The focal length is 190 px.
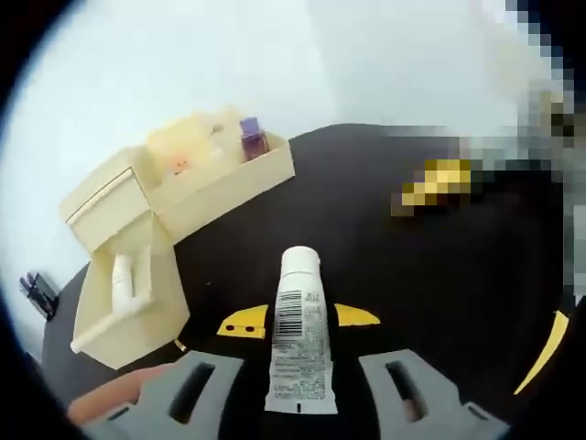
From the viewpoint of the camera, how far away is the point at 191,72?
0.960ft

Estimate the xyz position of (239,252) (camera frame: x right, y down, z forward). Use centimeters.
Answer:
(-5.8, 3.3, 19.2)

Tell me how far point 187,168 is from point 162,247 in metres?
0.177

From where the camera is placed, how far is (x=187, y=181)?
0.264m

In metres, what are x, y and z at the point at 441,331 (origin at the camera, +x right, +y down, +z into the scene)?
(0.095, 0.072, 0.084)

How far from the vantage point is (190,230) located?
238 millimetres

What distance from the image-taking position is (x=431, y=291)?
11.0cm

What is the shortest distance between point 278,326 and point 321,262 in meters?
0.071

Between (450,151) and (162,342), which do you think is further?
(450,151)

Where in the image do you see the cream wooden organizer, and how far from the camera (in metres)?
[220,188], 0.242 metres

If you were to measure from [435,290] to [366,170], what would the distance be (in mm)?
214

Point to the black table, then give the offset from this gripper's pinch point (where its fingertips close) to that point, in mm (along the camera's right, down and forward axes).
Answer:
(439, 275), offset (115, -8, -7)

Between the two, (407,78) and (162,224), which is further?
(407,78)

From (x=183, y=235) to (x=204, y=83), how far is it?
350 mm

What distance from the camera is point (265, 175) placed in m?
0.278

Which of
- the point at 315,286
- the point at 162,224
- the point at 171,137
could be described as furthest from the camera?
the point at 171,137

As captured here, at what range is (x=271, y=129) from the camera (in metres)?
0.494

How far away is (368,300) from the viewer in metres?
0.122

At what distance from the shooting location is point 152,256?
0.417ft
